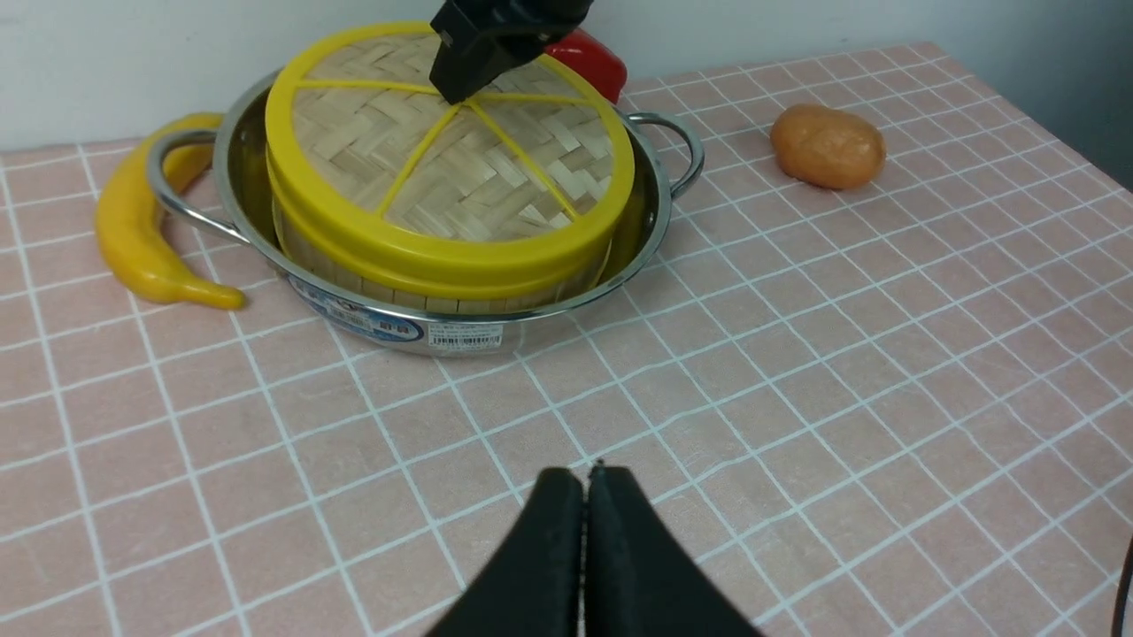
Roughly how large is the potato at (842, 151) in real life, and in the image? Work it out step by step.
Physical span ≈ 9.4 cm
Edges: (770, 133), (884, 162)
Span in pixels = √((884 - 770)² + (162 - 133)²) = 118 px
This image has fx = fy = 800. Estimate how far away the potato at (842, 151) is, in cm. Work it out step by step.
Depth = focal length × physical span / span in pixels = 800 × 9.4 / 118 = 63.7 cm
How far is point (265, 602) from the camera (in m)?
0.364
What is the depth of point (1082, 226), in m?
0.725
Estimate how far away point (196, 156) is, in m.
0.514
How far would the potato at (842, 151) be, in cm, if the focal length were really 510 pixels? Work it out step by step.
Depth = focal length × physical span / span in pixels = 510 × 9.4 / 118 = 40.6 cm
